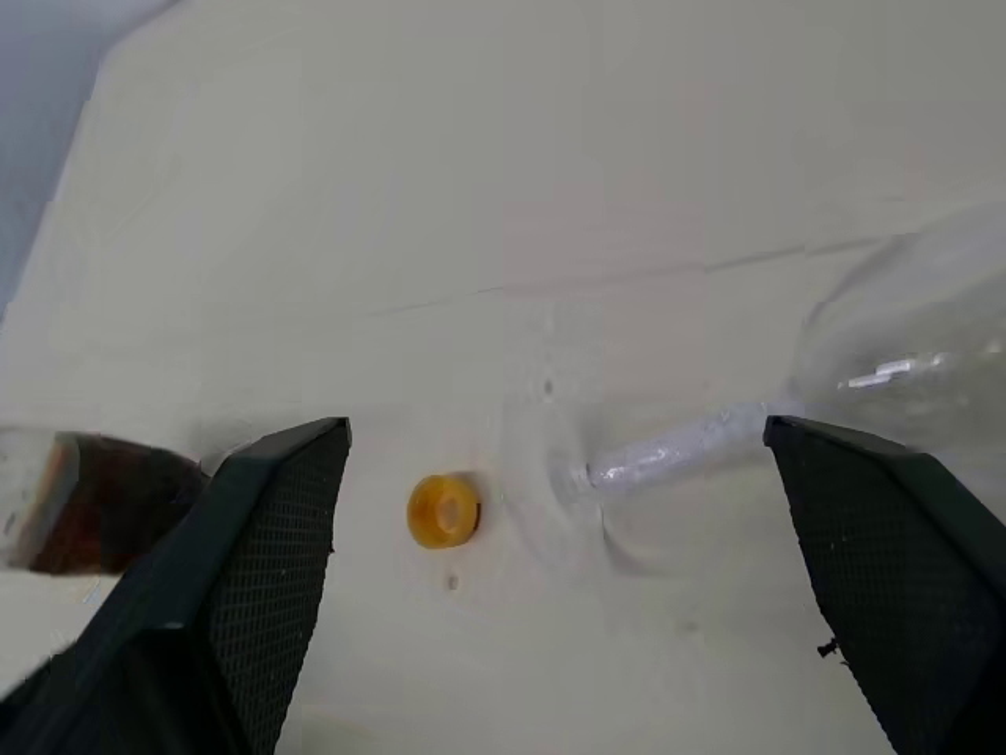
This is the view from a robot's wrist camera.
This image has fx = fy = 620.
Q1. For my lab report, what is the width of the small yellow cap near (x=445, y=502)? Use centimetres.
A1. Roughly 2.9 centimetres

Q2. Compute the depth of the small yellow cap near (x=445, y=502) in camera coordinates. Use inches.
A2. Roughly 9.9 inches

